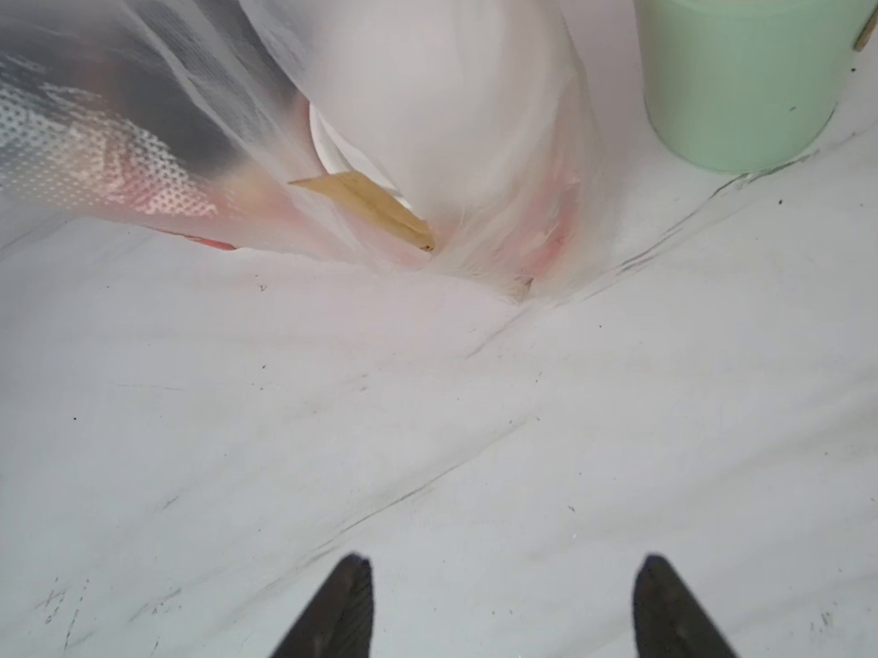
claw tip to the green cup distance (mm) = 194
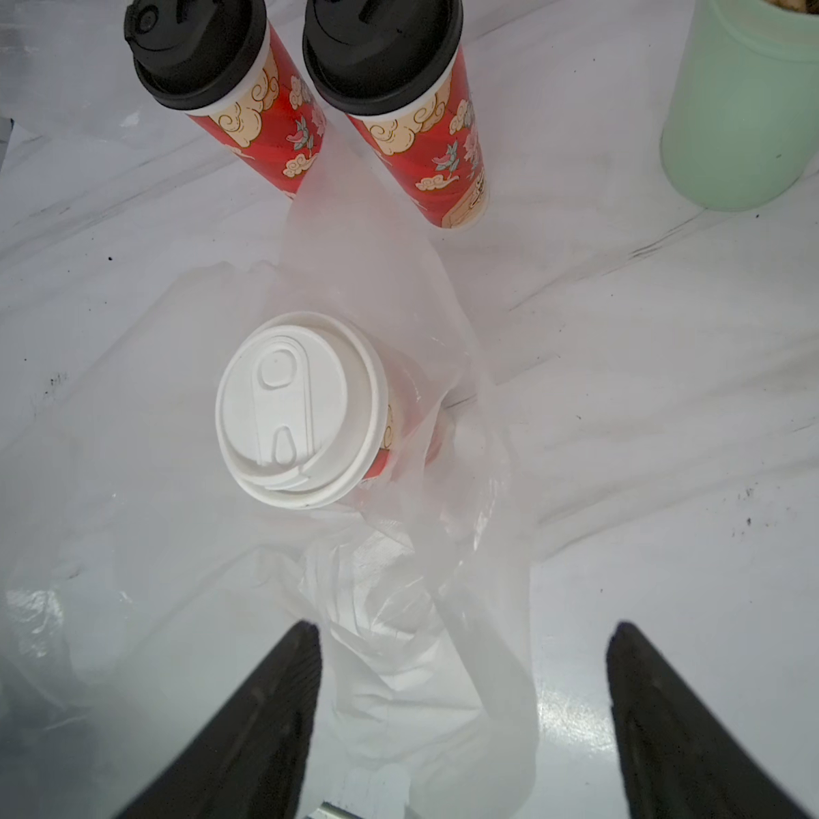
claw tip to the white-lidded cup distance (mm) = 133
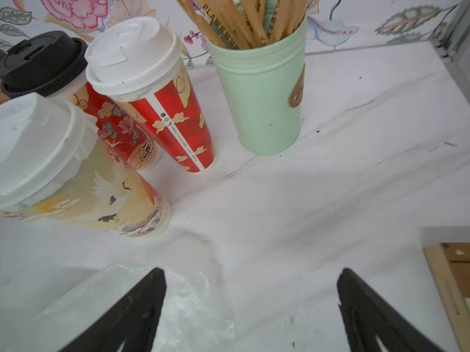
claw tip to the mint-green straw cup distance (mm) = 169
